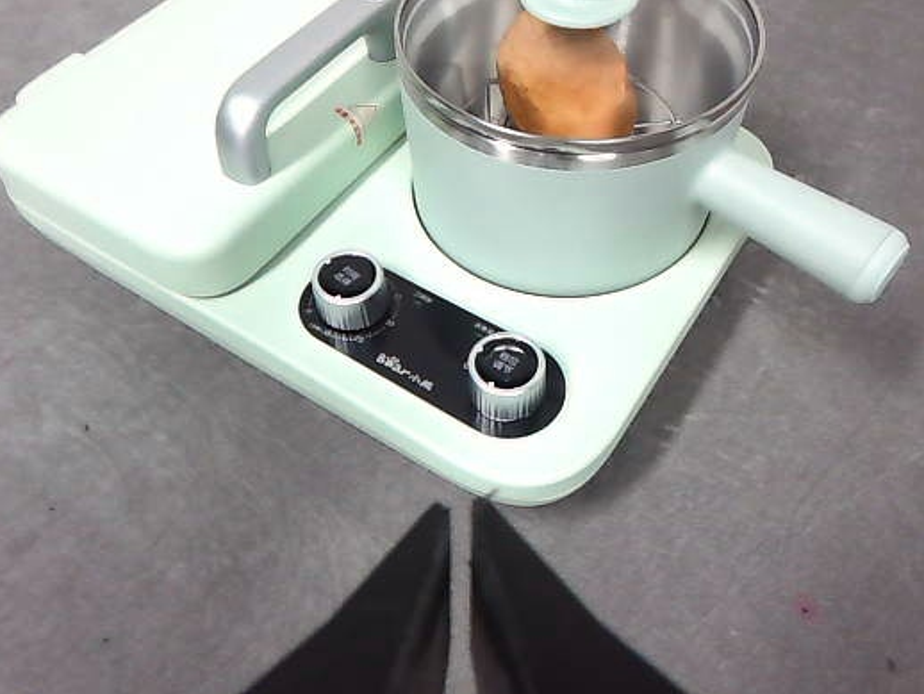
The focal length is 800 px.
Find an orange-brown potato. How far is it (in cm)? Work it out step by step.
Location: (568, 88)
Edges: (498, 65), (634, 96)
Size in pixels = √((634 - 498)² + (96 - 65)²) = 139 px
Real size ≈ 6.1 cm
Depth = focal length × real size / size in pixels = 800 × 6.1 / 139 = 35.1 cm
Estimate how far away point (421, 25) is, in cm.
36.1
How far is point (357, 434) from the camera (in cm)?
40.0
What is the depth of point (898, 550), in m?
0.357
